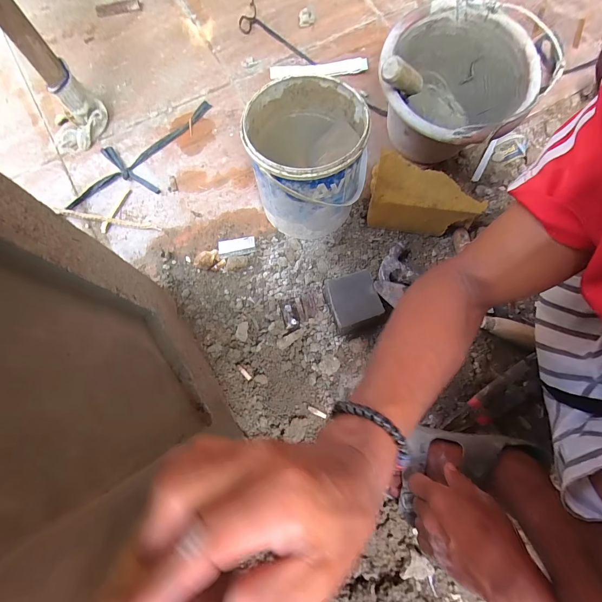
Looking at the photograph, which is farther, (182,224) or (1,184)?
(182,224)

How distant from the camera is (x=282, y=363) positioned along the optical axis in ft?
1.65

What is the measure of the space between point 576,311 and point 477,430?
0.20m

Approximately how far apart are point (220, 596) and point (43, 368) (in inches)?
6.62

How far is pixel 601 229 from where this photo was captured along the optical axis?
0.22 meters

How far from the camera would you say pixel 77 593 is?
0.380ft

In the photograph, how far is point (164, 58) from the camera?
683 mm

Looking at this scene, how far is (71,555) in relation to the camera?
12.6 centimetres

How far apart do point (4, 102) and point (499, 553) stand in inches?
42.79

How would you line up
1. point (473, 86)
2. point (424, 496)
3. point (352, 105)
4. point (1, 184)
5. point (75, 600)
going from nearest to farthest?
point (75, 600)
point (1, 184)
point (424, 496)
point (352, 105)
point (473, 86)

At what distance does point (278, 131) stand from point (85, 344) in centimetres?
44.5

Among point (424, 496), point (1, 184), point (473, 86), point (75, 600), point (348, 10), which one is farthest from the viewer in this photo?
point (348, 10)

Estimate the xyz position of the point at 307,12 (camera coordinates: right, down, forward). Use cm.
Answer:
(1.5, -63.1, 68.6)

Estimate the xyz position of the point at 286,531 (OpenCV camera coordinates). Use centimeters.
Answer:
(-0.7, 10.2, 13.8)

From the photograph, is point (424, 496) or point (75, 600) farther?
point (424, 496)

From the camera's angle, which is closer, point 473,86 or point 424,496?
point 424,496

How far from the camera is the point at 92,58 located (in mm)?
684

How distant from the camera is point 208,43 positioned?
69.8 cm

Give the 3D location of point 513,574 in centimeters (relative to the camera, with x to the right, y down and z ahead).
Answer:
(17.7, 22.8, 26.2)

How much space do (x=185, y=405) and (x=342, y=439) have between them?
0.803ft

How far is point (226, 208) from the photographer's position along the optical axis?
24.23 inches

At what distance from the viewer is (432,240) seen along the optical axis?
1.907ft

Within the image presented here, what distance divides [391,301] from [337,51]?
595 mm
